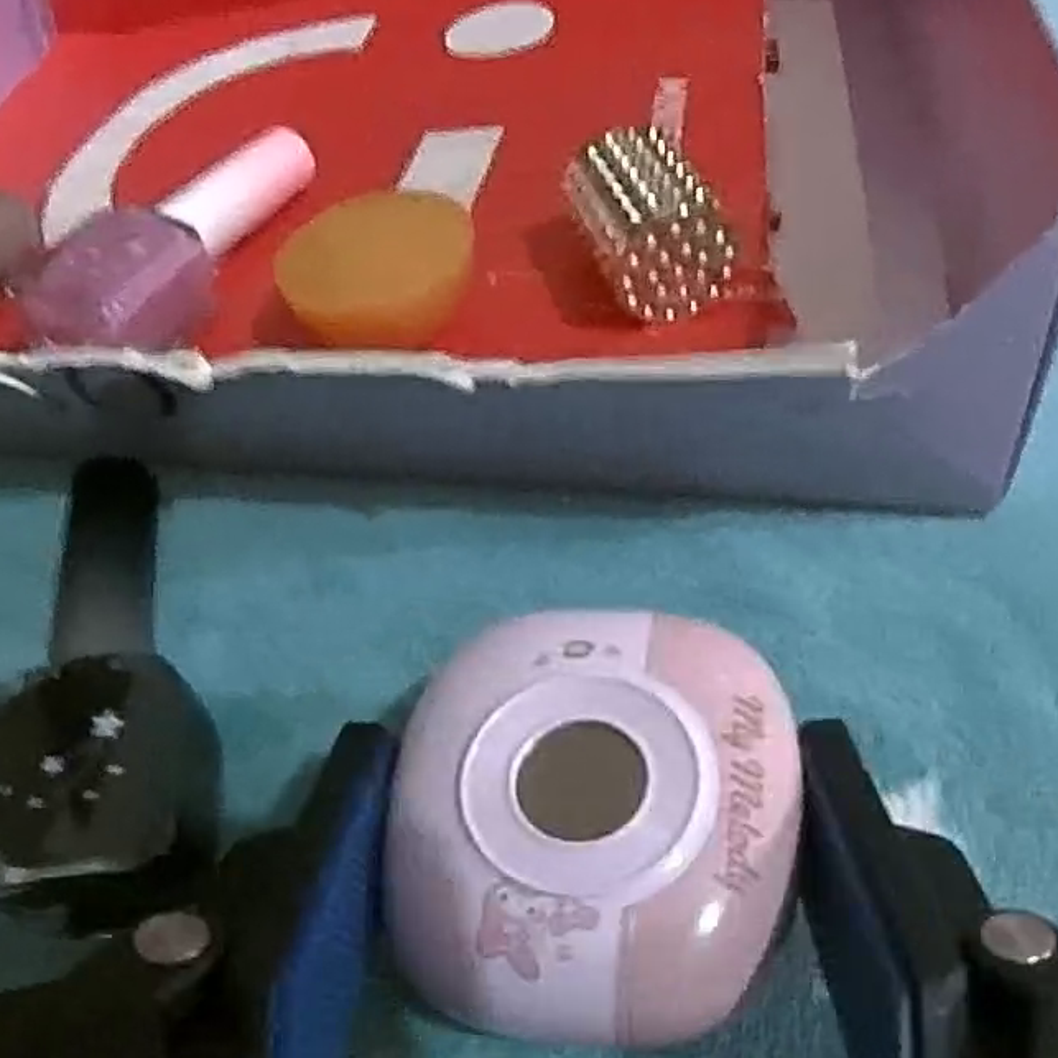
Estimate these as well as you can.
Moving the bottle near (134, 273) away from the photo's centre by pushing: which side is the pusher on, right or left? right
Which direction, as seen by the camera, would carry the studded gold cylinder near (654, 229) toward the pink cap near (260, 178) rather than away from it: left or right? left
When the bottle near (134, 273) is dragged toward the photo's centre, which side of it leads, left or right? right
